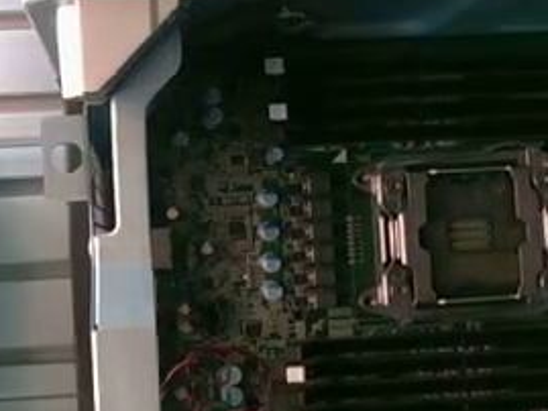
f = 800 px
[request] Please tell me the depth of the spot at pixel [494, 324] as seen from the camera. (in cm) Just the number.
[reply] 38.2
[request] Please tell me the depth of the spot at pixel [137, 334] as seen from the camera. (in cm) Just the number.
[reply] 20.8
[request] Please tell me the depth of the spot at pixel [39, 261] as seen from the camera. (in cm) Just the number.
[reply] 36.9
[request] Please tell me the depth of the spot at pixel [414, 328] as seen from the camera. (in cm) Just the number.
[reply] 37.6
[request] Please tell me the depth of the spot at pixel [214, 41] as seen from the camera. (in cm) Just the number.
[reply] 35.0
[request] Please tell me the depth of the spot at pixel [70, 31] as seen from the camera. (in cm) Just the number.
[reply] 21.6
